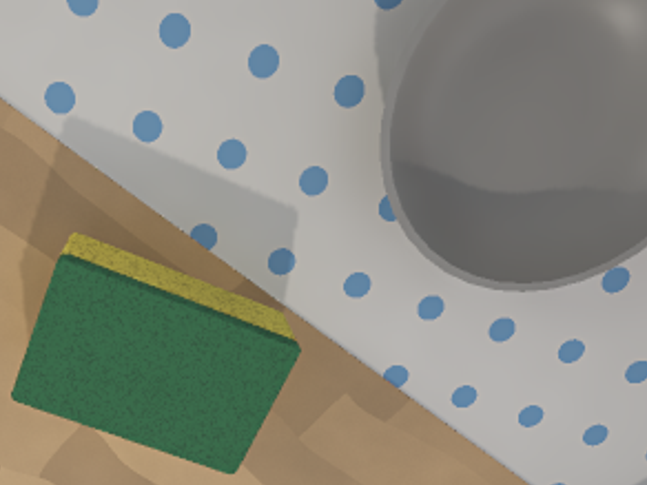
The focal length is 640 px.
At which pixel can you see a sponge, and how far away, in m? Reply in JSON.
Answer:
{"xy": [153, 355], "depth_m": 0.208}

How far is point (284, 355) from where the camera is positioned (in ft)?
0.72

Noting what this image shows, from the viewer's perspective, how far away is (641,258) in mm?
283

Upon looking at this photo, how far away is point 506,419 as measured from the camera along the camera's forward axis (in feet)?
0.95

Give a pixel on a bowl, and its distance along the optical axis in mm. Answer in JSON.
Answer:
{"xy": [566, 98], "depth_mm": 255}

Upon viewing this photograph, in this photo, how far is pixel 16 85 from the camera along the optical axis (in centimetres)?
21.1

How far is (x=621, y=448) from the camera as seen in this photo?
0.31 m

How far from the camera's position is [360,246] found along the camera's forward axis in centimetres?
25.5

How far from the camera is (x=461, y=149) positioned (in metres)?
0.25
